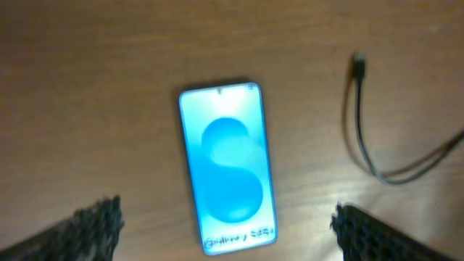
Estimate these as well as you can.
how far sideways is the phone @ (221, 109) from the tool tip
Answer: 0.9 centimetres to the left
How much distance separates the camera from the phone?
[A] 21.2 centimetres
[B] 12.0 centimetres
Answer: [A]
